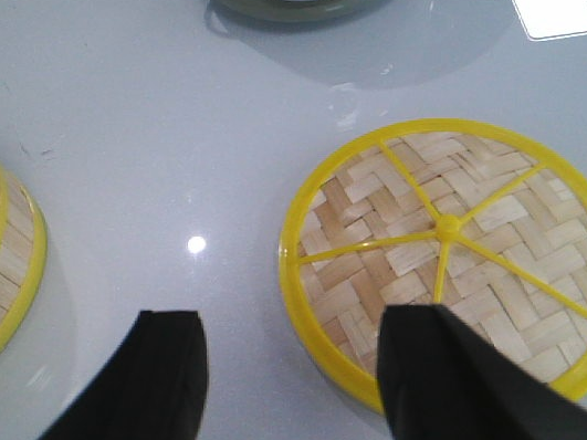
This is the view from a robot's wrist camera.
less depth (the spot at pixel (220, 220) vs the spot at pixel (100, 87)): The spot at pixel (220, 220).
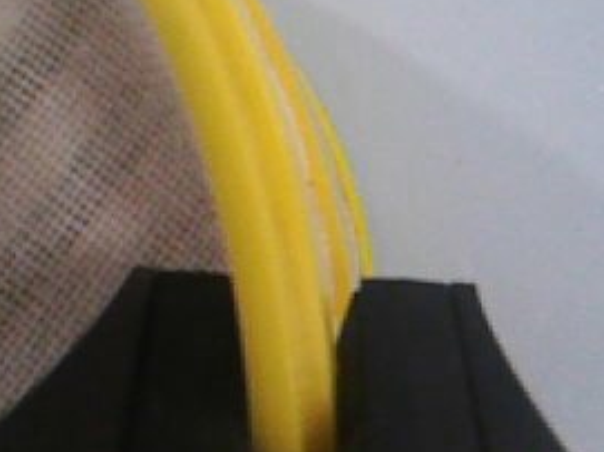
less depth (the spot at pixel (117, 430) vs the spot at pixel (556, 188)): The spot at pixel (117, 430).
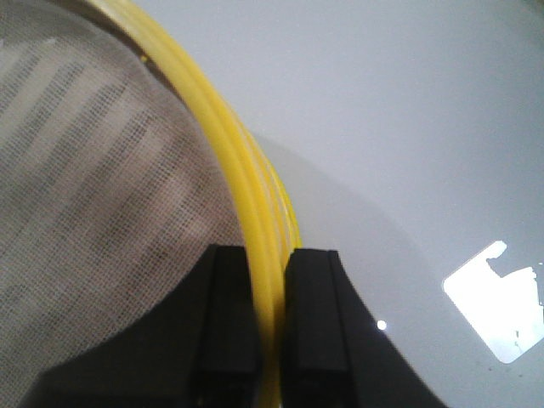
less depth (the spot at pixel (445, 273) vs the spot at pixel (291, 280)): The spot at pixel (291, 280).
